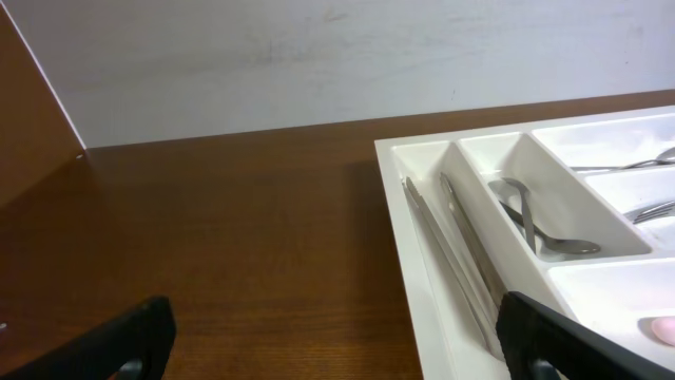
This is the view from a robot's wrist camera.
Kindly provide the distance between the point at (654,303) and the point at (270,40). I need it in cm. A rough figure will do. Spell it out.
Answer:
fifty-five centimetres
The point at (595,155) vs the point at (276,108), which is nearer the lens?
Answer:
the point at (595,155)
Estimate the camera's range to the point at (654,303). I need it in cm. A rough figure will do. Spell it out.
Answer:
twenty-four centimetres
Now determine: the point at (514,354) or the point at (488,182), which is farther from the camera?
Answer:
the point at (488,182)
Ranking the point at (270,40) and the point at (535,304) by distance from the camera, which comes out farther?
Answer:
the point at (270,40)
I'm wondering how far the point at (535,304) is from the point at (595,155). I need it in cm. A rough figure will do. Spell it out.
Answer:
forty-two centimetres
